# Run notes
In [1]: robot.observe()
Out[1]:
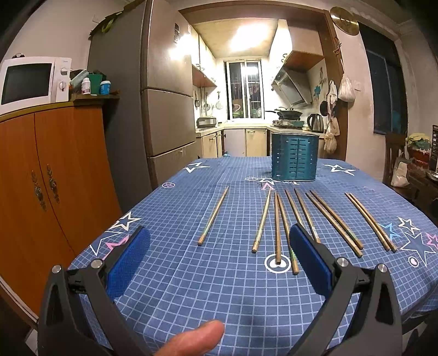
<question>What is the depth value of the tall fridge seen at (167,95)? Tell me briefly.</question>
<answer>About 83cm.</answer>
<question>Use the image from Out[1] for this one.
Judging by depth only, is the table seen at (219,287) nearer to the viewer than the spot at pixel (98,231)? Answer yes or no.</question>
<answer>Yes.</answer>
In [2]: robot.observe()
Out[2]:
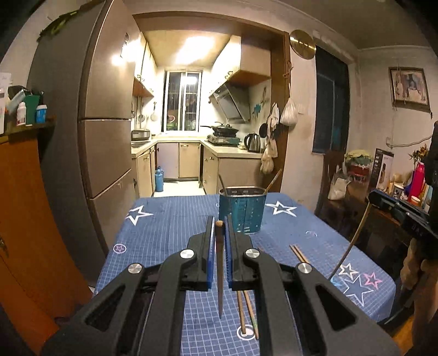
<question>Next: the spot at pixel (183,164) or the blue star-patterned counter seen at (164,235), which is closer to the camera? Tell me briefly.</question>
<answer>The blue star-patterned counter seen at (164,235), I think.</answer>
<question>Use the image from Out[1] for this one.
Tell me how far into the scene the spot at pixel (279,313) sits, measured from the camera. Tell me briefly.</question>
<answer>Its depth is about 13cm.</answer>
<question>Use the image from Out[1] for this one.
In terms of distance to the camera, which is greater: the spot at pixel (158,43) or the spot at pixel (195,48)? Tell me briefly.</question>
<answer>I'd go with the spot at pixel (195,48).</answer>
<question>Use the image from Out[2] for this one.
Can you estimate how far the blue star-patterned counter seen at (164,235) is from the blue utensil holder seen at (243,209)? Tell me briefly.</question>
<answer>Around 26cm, point to point.</answer>
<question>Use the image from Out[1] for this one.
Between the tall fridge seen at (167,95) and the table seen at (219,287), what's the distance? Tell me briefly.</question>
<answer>Roughly 94cm in a straight line.</answer>
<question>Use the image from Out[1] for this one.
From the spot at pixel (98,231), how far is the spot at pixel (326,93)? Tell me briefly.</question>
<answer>It's about 227cm.</answer>
